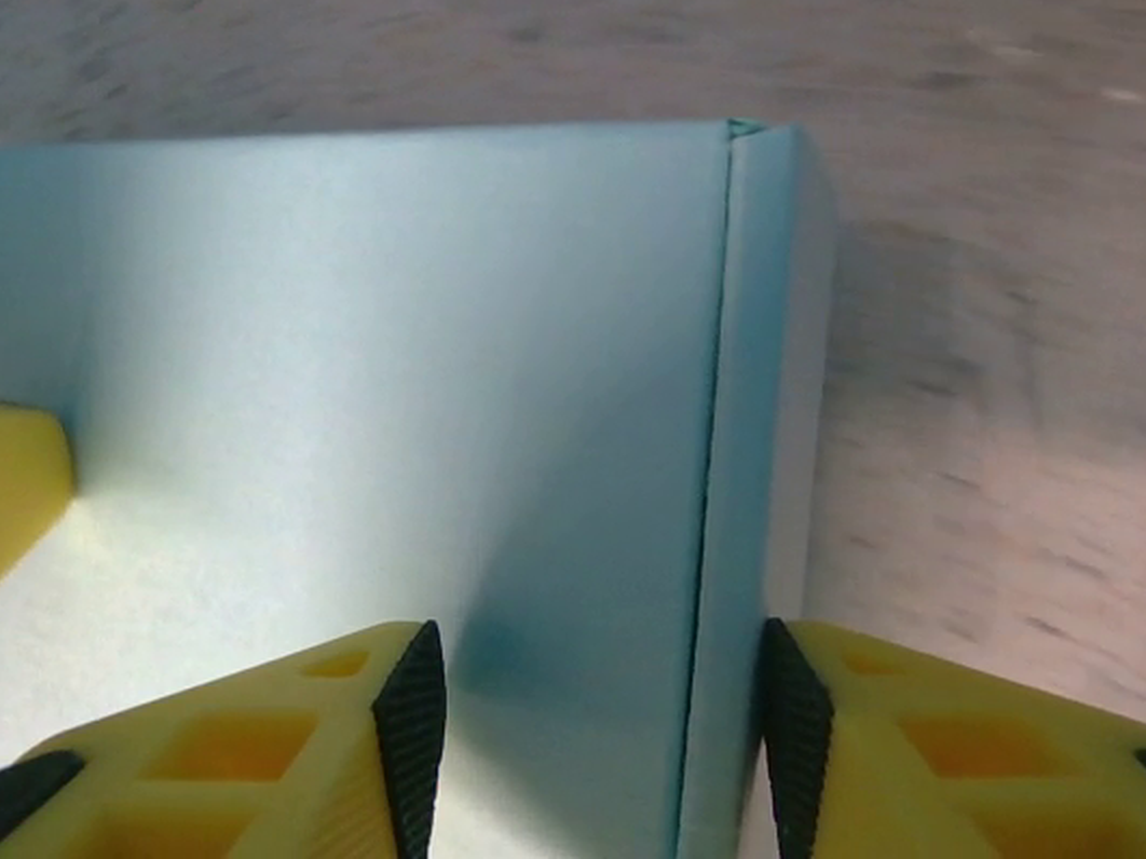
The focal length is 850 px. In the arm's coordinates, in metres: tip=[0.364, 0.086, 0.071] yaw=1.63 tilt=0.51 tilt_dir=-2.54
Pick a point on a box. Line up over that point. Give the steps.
Box: pixel (484, 383)
Spot straight below the gripper: (598, 663)
Offset right in the image: about -0.013 m
Offset up in the image: about 0.030 m
Image right, in the arm's axes = (cos(yaw), sin(yaw)) = (cos(1.63), sin(1.63)) = (-0.059, 0.998)
Image up, in the arm's axes = (-sin(yaw), cos(yaw)) = (-0.998, -0.059)
Move = offset right * image right + offset up * image up = -0.013 * (-0.059, 0.998) + 0.030 * (-0.998, -0.059) = (-0.029, -0.015) m
Goal = tip + move = (0.364, 0.086) + (-0.029, -0.015) = (0.335, 0.071) m
Length of the move = sqrt((-0.029)^2 + (-0.015)^2) = 0.033 m
Lined up already (within 0.02 m)? 0.033 >= 0.02, so no
